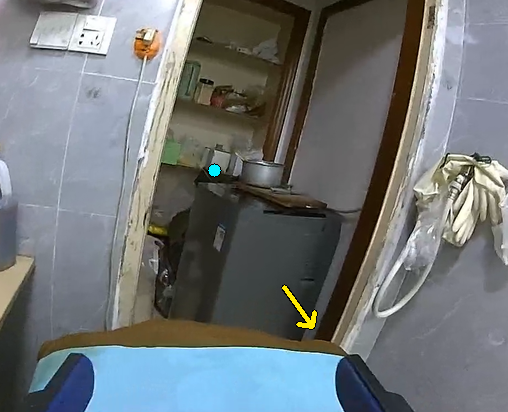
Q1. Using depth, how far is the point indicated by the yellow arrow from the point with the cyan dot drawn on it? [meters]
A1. 1.04

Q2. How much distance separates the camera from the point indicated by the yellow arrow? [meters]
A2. 1.41

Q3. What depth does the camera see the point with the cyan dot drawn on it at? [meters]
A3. 1.96

